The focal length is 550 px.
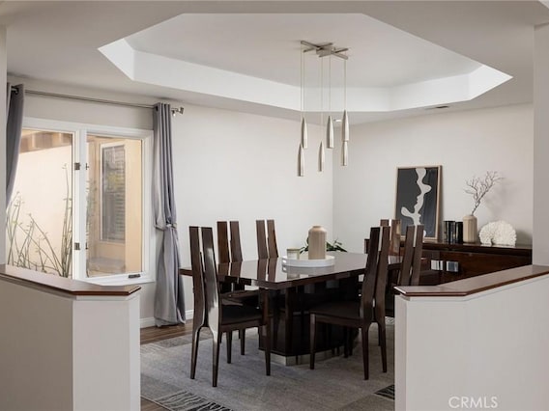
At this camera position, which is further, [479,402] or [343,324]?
[343,324]

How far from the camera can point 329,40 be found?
4649mm

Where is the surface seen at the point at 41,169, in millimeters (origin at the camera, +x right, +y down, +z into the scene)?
(-2171, -337, 5075)

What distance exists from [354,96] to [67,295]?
4.75m

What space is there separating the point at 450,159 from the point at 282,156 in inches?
83.8

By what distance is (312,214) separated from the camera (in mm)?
7708

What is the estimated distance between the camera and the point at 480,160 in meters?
6.45

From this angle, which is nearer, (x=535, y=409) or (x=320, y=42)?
(x=535, y=409)

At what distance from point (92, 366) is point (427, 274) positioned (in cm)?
401

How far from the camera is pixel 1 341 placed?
10.2 feet

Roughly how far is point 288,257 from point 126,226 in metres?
1.91

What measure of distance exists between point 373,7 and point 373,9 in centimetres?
3

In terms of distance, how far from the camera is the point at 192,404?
3.56 meters

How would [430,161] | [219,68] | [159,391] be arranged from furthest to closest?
[430,161] → [219,68] → [159,391]

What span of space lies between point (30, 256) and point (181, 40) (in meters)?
2.38

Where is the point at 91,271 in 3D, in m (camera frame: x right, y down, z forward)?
(-1.82, 0.66, 5.43)

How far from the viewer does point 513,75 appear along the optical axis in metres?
4.70

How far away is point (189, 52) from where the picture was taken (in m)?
5.09

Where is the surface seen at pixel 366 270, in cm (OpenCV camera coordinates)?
(70, 49, 415)

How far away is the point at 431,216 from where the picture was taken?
6771mm

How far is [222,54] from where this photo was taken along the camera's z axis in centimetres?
513

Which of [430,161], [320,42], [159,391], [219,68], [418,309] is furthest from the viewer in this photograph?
[430,161]

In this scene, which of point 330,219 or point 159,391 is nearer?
point 159,391
